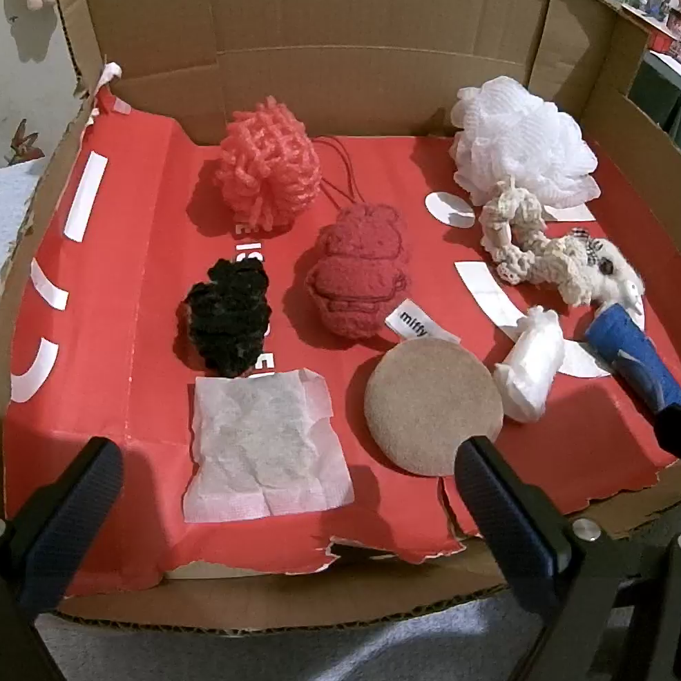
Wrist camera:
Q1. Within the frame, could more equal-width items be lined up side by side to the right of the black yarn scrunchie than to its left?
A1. yes

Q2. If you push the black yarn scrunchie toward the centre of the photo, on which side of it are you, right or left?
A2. left

